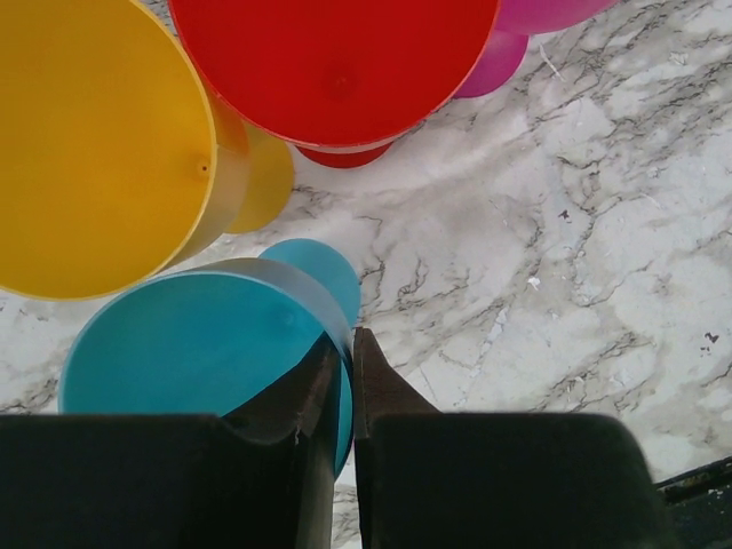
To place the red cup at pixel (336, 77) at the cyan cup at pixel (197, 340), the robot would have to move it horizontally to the left in the image.
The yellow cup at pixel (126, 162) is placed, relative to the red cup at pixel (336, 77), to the left in this shot.
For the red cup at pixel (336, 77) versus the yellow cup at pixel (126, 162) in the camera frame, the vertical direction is up.
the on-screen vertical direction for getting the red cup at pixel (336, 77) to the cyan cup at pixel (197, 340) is down
